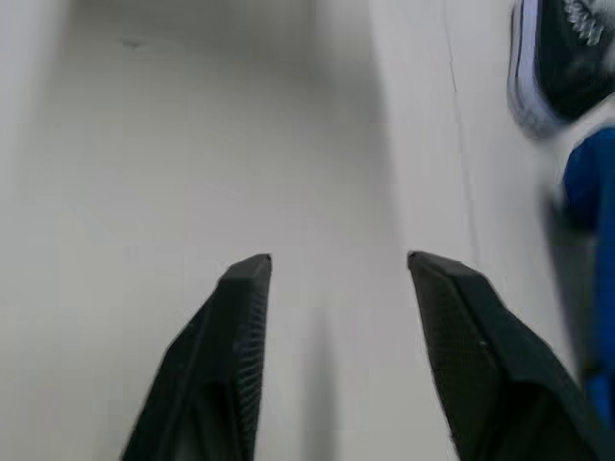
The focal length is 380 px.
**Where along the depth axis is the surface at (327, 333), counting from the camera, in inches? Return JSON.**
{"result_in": 6}

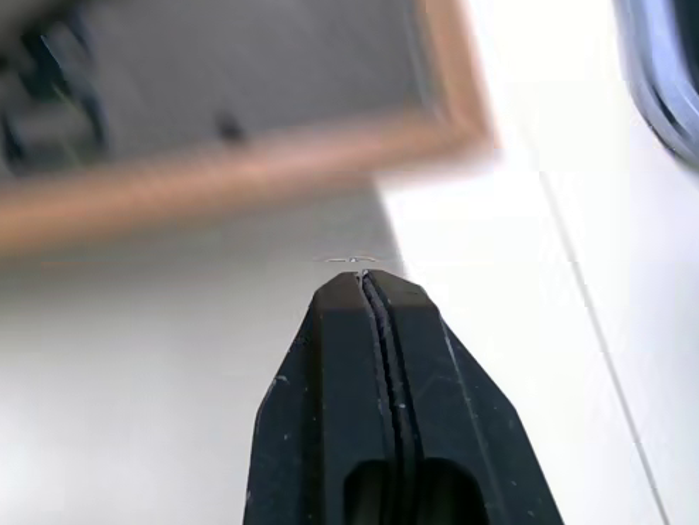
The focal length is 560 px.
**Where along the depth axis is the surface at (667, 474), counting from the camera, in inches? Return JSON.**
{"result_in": 9}

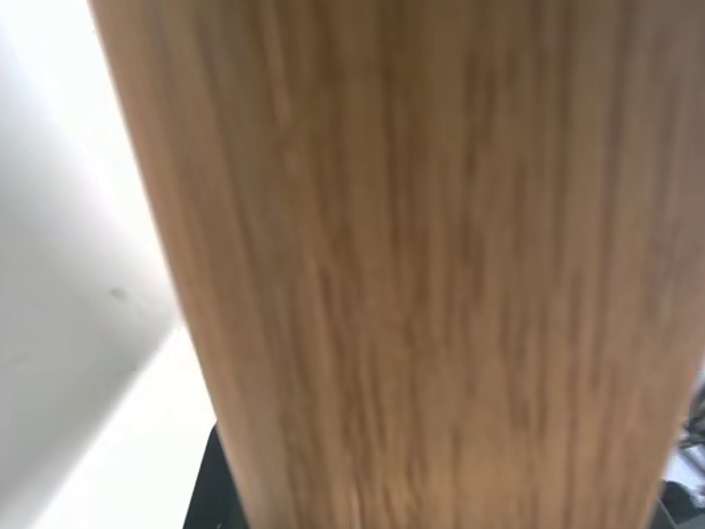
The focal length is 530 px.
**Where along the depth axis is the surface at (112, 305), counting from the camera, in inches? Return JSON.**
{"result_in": 8}

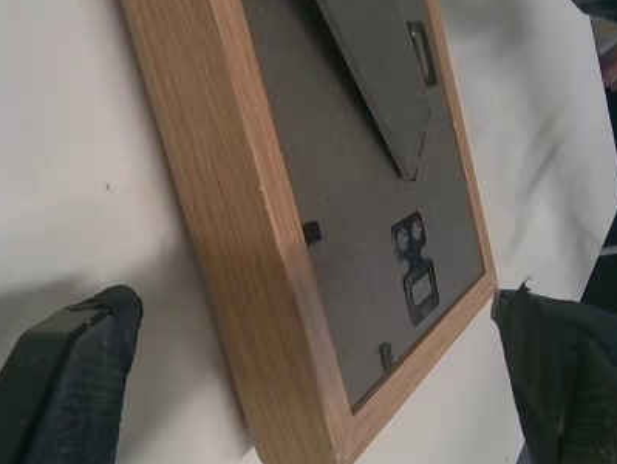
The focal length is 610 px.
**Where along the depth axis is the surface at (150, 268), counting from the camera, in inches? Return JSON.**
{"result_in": 5}

